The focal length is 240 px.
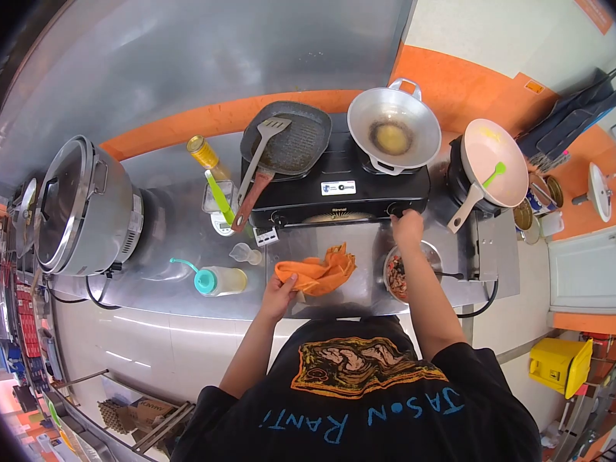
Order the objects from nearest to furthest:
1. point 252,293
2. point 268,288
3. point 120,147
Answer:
point 268,288
point 252,293
point 120,147

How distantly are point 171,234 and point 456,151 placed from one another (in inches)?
44.18

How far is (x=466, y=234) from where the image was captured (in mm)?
742

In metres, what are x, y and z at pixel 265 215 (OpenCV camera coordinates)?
(-0.136, -0.050, 0.748)

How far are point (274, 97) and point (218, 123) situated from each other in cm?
31.2

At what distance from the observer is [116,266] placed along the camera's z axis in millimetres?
716

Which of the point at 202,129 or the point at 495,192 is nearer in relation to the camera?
the point at 495,192

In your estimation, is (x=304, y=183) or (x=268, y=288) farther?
(x=304, y=183)

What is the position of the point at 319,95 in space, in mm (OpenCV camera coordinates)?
(39, -547, 850)

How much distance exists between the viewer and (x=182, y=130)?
3.238ft

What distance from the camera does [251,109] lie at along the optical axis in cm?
92.5

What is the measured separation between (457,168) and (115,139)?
64.16 inches

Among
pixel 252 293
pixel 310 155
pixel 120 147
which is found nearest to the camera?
pixel 310 155

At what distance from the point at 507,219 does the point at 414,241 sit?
0.529m

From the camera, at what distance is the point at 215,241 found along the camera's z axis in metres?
0.816

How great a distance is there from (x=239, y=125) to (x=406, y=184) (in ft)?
2.626

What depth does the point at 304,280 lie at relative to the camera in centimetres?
59.1

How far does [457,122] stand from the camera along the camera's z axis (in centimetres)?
86.6

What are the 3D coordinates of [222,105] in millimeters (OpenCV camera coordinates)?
(-377, -548, 889)

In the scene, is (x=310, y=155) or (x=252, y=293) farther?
(x=252, y=293)

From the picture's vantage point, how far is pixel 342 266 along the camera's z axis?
0.690 m

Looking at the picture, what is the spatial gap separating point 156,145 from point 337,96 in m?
0.953

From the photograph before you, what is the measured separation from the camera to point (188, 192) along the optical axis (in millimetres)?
847
